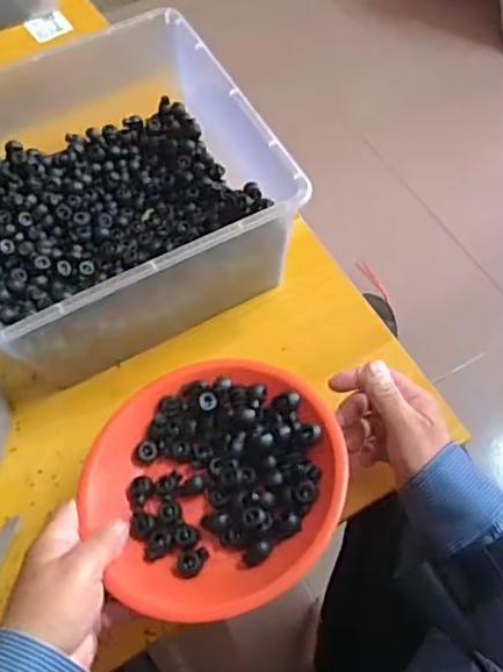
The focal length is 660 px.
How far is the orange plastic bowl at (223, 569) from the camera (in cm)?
48.6
